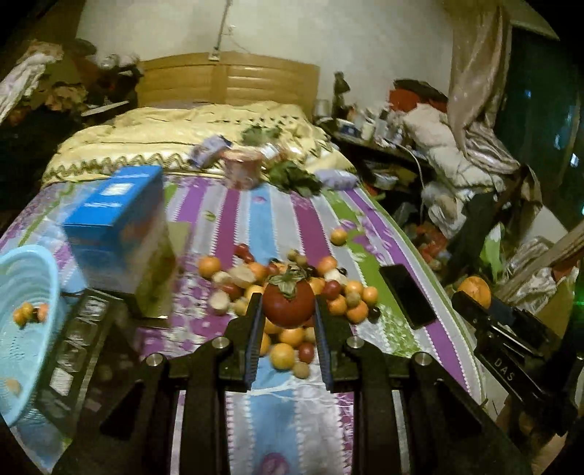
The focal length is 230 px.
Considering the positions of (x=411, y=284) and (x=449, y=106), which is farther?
(x=449, y=106)

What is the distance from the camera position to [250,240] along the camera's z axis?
48.0cm

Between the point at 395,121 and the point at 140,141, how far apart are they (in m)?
1.627

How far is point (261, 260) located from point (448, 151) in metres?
1.357

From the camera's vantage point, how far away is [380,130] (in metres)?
1.233

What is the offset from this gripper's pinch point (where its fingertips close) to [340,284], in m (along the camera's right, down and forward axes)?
(0.080, 0.030, 0.226)

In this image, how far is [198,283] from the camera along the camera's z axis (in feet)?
1.165

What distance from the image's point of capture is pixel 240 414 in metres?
0.212

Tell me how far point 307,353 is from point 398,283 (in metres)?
0.255

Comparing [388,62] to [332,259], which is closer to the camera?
[332,259]

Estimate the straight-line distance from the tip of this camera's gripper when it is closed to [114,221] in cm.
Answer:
19.3

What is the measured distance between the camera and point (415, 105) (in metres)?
1.301

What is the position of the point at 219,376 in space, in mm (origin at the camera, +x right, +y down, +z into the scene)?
(-24, 44, 64)

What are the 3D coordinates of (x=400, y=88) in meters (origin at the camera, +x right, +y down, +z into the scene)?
(0.937, -1.335, 1.415)

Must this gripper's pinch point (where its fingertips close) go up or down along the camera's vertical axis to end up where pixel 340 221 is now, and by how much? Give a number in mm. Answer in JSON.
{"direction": "up", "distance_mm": 95}

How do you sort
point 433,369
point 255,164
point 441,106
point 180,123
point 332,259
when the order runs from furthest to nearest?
1. point 441,106
2. point 180,123
3. point 255,164
4. point 332,259
5. point 433,369

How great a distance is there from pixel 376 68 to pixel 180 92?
160.8 cm

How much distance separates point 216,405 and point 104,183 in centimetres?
33.3

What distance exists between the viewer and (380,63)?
1.347 m

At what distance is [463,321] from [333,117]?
1656 mm

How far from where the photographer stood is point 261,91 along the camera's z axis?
54.56 inches

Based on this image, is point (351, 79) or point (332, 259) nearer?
point (332, 259)

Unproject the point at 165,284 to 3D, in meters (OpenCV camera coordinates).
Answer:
(-0.198, 0.063, 0.309)

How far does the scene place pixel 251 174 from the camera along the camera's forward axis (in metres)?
0.634

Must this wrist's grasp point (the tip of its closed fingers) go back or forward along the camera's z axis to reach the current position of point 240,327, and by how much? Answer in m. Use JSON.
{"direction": "back", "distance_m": 0.042}

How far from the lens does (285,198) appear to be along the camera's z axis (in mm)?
653

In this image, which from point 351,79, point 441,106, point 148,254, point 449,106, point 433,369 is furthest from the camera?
point 351,79
